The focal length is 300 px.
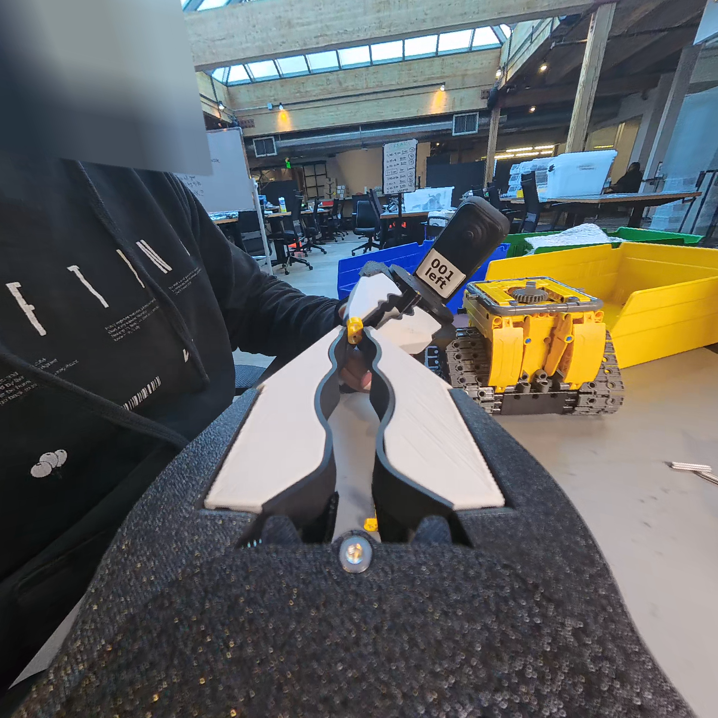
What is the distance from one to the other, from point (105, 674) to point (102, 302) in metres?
0.248

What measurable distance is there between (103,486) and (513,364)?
31.9 cm

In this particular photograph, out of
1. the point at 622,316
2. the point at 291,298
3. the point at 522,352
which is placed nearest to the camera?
the point at 522,352

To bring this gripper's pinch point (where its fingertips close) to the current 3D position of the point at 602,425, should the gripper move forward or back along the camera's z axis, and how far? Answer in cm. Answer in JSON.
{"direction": "forward", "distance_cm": 12.6}

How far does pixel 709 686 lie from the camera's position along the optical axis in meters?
0.132

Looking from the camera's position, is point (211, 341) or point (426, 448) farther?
point (211, 341)

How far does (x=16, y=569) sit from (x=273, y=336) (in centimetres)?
30.2

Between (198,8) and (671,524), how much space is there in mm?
6870

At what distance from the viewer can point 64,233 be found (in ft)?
0.664

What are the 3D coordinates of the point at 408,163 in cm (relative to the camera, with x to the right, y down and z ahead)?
(35.0, -136.9, 211.4)

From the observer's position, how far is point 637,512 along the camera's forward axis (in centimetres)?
20.3

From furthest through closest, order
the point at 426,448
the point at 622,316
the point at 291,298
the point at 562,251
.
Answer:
1. the point at 562,251
2. the point at 291,298
3. the point at 622,316
4. the point at 426,448

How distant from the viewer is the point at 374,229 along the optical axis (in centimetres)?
440.9

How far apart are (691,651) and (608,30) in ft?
19.969

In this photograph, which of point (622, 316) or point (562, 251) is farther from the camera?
point (562, 251)

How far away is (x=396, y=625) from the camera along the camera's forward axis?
44mm

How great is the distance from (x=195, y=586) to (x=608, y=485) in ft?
0.919

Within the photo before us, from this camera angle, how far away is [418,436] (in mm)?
79

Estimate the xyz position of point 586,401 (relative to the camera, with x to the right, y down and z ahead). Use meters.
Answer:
(0.204, 0.038, 0.270)

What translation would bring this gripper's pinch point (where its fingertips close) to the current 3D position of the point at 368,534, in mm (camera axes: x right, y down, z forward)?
(6, 128, 42)

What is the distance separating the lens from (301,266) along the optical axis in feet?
15.146

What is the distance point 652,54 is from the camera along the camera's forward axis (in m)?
4.545

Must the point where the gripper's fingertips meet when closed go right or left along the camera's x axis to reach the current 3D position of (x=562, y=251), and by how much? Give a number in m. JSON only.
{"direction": "right", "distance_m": 0.341}

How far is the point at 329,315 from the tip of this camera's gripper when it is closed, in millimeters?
223

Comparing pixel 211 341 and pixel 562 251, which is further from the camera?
pixel 562 251

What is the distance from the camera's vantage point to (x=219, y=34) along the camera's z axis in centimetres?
390.2

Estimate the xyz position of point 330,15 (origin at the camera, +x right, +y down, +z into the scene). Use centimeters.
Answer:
(-34.8, -423.1, 371.5)
